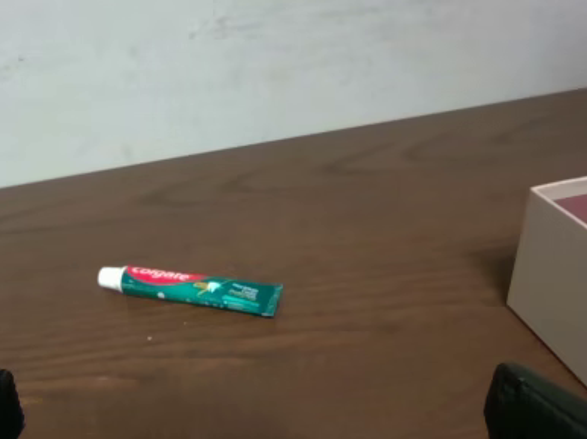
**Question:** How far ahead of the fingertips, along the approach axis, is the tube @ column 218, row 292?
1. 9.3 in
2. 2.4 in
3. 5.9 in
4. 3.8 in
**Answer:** 1

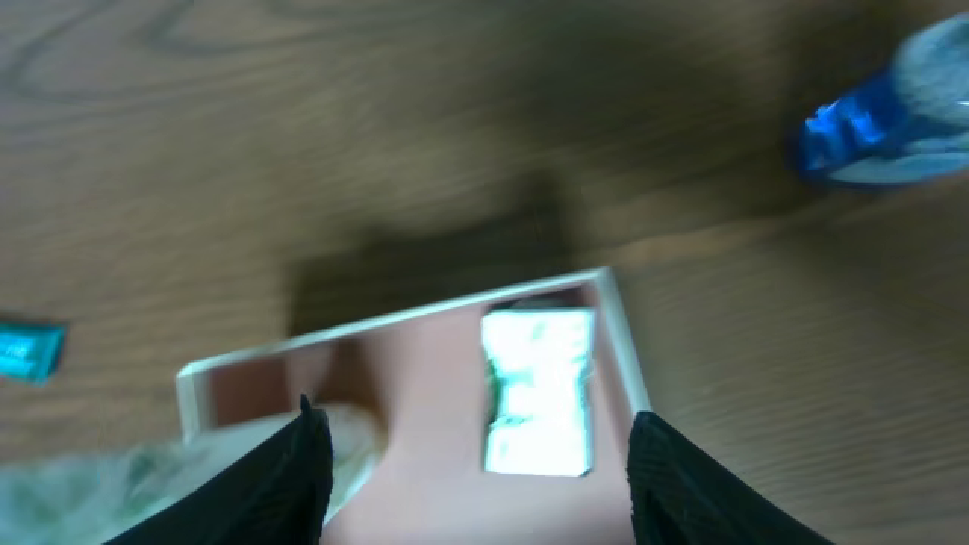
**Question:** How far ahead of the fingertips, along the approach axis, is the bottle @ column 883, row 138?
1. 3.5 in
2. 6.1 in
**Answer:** 2

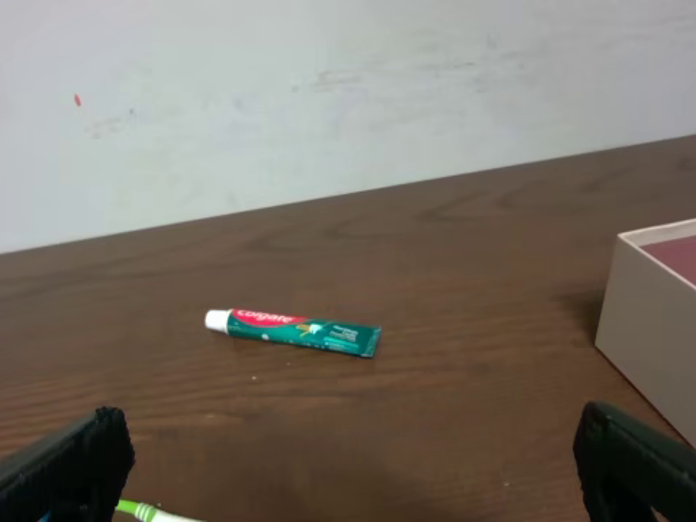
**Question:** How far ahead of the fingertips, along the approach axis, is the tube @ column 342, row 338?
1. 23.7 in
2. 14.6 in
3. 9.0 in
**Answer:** 3

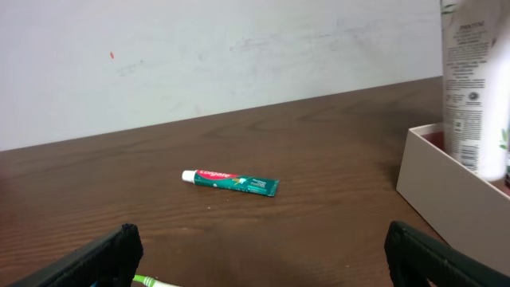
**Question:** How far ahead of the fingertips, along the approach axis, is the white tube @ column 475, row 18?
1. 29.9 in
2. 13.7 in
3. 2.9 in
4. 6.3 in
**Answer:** 4

